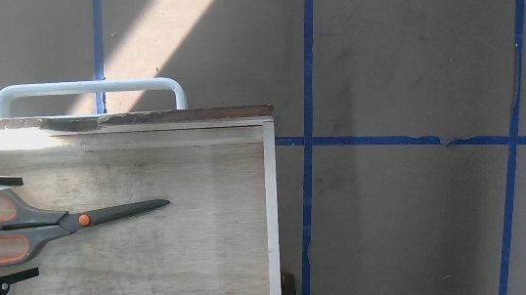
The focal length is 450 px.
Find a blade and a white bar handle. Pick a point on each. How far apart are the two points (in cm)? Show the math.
Blade: pixel (71, 222), depth: about 42.2 cm
White bar handle: pixel (13, 92), depth: about 38.9 cm
Offset in the image plane: about 11.9 cm
Depth offset = 42.2 - 38.9 = 3.3 cm
Total distance = sqrt(offset in the image plane^2 + depth offset^2) = sqrt(11.9^2 + 3.3^2) = 12.3 cm
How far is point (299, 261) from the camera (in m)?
0.547
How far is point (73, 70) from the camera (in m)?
0.527
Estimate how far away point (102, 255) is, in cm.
42.7
